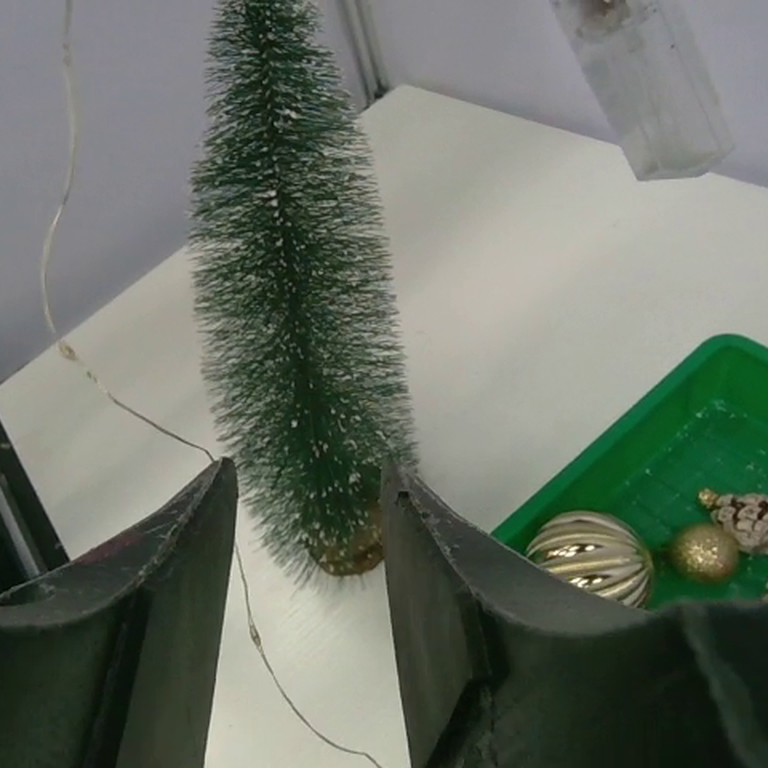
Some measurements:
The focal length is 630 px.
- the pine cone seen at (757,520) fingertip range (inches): 14
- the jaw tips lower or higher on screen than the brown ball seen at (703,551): higher
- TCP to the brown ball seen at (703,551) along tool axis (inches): 3
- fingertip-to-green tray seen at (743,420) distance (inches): 17
